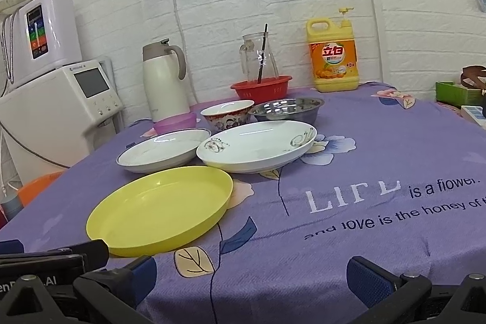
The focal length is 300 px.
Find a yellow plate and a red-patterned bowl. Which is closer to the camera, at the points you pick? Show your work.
Yellow plate: pixel (160, 211), depth ≈ 34.2 cm
Red-patterned bowl: pixel (228, 115), depth ≈ 55.1 cm
Compare the depths: 34.2 < 55.1
Answer: yellow plate
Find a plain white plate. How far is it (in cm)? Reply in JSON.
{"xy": [164, 149], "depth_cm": 55.0}
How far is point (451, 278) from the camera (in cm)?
18.9
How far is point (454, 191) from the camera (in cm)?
26.2
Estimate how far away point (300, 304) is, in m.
0.201
